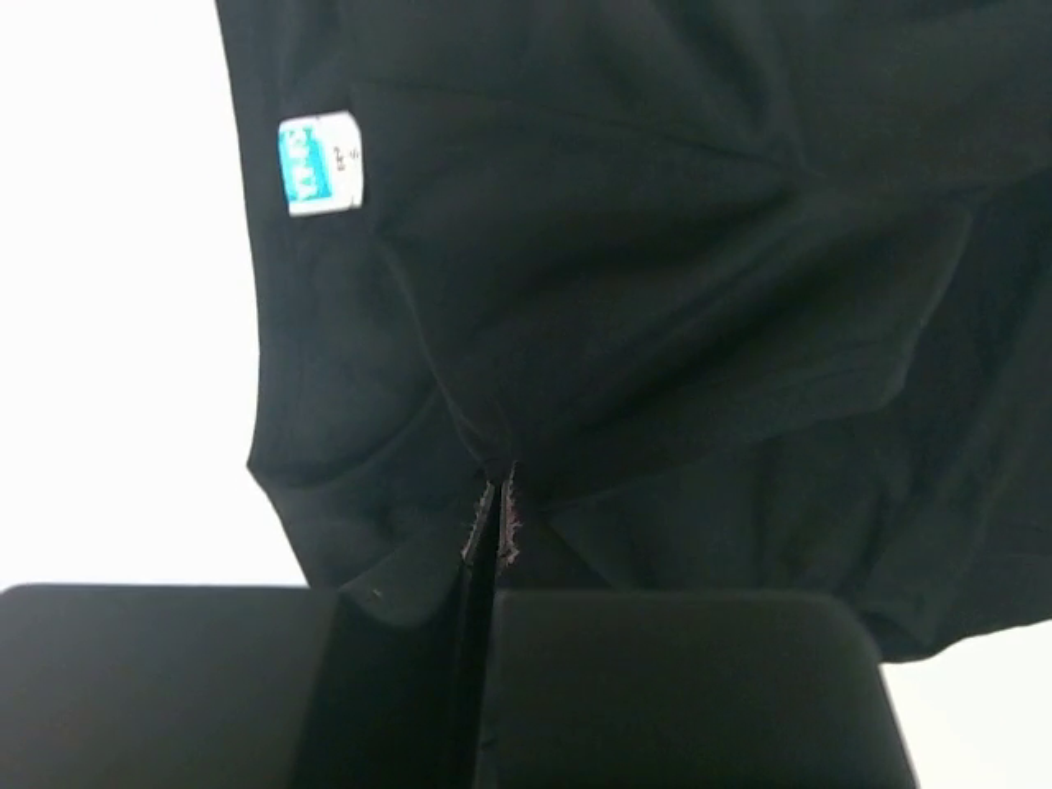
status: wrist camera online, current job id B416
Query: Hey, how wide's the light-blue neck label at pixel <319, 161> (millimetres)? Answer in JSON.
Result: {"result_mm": 24}
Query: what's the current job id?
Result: the current job id is B416.
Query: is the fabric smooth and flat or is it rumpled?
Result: it's rumpled, with creases and folds across it.
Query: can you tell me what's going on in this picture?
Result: a dark piece of fabric, maybe a garment, is lying on a bright white surface. it has a small white and blue tag on it near the upper left. the dark jaws of a gripper reach in from the bottom edge.
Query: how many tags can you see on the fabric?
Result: there's just one.
